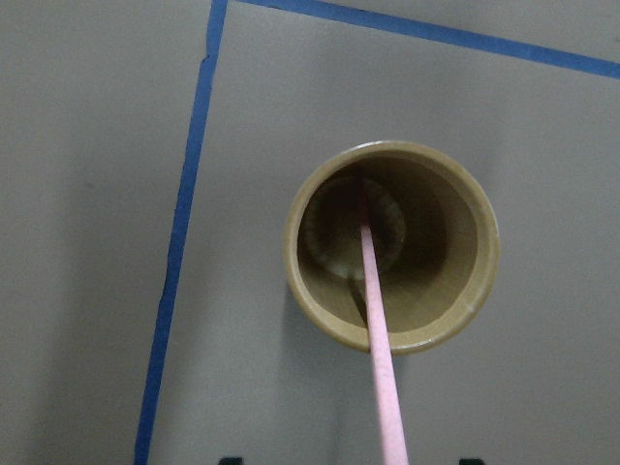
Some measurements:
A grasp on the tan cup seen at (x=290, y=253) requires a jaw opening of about 83 millimeters.
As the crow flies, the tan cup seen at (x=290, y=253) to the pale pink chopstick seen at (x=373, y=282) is 44 millimeters.
